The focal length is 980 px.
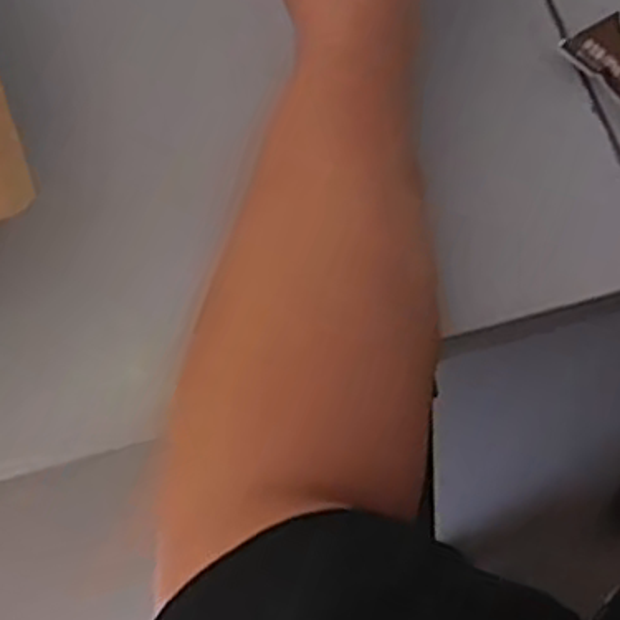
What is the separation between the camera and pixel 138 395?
1.470 ft

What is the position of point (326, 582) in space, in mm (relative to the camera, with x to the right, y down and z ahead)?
(6, 82, 310)

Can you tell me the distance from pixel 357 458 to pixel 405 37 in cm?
19.3

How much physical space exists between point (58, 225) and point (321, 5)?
159mm

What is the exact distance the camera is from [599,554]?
1.042 m

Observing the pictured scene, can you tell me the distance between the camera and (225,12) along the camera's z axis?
0.459m

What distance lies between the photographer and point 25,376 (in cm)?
45.3

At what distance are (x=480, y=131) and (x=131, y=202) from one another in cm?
28.3

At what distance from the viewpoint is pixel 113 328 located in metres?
0.454

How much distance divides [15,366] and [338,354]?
0.165 m

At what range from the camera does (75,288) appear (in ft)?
1.494

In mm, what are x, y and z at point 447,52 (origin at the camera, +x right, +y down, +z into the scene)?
(86, -162, 596)

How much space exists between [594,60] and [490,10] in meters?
0.131

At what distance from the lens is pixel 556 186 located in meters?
0.678

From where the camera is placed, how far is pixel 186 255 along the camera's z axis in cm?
45.5

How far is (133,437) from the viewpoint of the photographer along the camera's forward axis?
44.4 centimetres

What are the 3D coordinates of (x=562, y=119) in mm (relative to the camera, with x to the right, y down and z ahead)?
(169, -127, 633)
